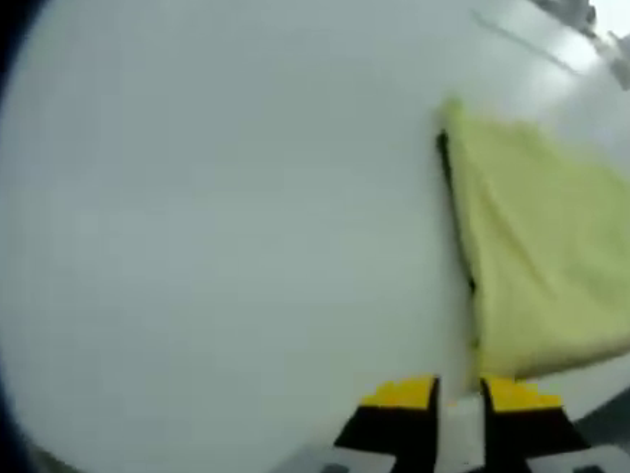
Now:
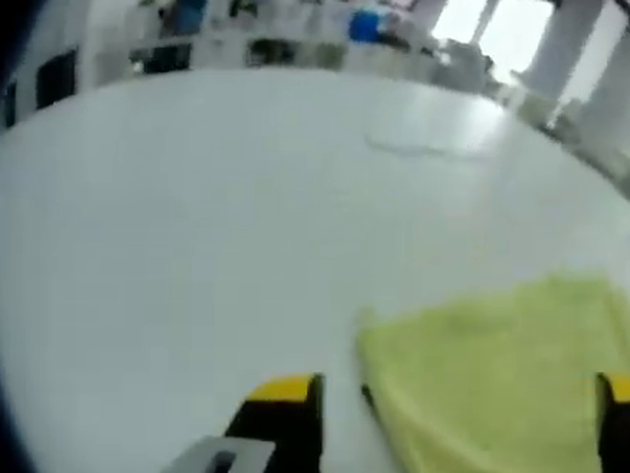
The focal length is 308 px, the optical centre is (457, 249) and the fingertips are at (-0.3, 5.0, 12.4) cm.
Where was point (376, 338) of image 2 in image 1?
[461, 112]
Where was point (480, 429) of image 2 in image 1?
[526, 211]
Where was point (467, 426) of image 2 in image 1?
[513, 204]
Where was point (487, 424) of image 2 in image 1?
[532, 213]
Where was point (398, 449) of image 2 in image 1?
[455, 183]
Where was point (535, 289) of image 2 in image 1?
[590, 164]
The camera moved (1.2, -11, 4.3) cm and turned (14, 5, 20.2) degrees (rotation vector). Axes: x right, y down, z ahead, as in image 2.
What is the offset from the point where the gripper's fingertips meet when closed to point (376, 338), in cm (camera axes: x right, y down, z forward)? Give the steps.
In image 1: (461, 112)
Lens distortion: too large to triangulate
Depth ≈ 21.6 cm
Right of the camera ≈ -6.0 cm
Down from the camera ≈ 6.6 cm
Offset = (right, down, depth) − fingertips = (-6.0, 6.6, 21.6) − (-0.3, 5.0, 12.4) = (-5.7, 1.6, 9.2) cm
Would closing now pinch that exact spot? no
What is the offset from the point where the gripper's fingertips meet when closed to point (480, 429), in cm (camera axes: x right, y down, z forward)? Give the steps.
In image 1: (526, 211)
Lens distortion: too large to triangulate
Depth ≈ 18.7 cm
Right of the camera ≈ 1.6 cm
Down from the camera ≈ 12.4 cm
Offset = (right, down, depth) − fingertips = (1.6, 12.4, 18.7) − (-0.3, 5.0, 12.4) = (1.9, 7.4, 6.3) cm
Would closing now pinch that exact spot? no
